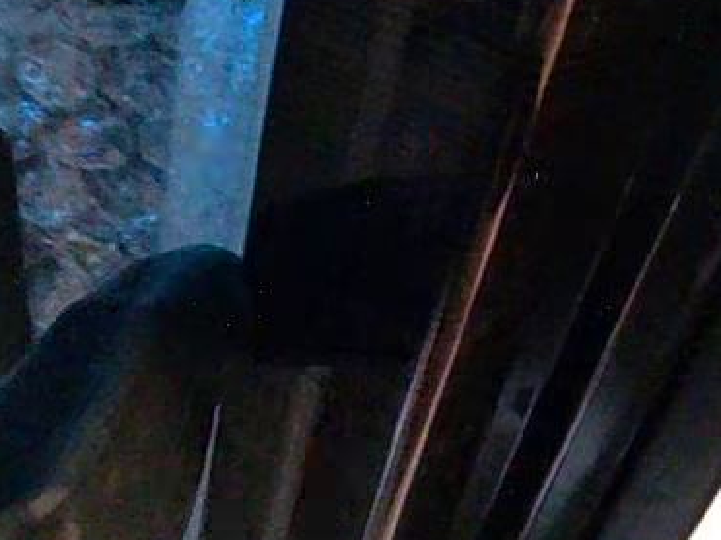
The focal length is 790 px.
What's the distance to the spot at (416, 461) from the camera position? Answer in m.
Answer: 0.123 m
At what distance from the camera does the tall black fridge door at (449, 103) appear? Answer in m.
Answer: 0.091 m
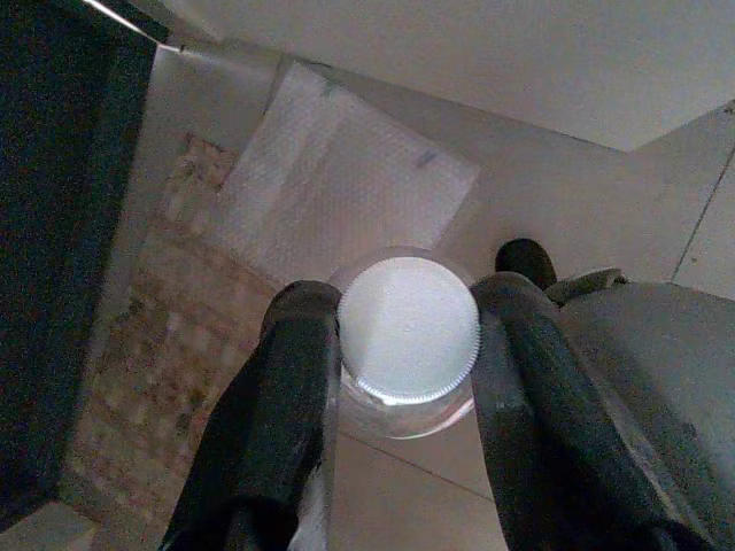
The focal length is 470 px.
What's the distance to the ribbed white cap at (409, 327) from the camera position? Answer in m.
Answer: 0.088 m
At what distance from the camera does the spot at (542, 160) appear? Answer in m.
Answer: 0.568 m
